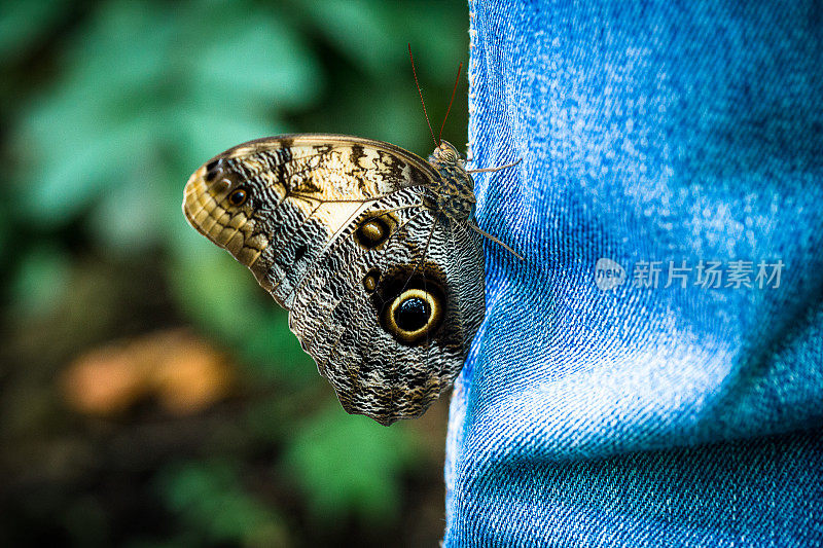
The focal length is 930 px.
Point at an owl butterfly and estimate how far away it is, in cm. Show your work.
Location: (356, 257)
Opposite edges: (245, 143), (461, 365)
Apparent size = sqrt((461 - 245)^2 + (365 - 143)^2) = 310 px
Real size ≈ 7.8 cm
Depth = focal length * real size / apparent size = 930 * 7.8 / 310 = 23.4 cm
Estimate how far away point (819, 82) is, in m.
0.17
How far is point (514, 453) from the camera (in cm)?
19.9
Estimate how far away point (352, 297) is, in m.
0.23
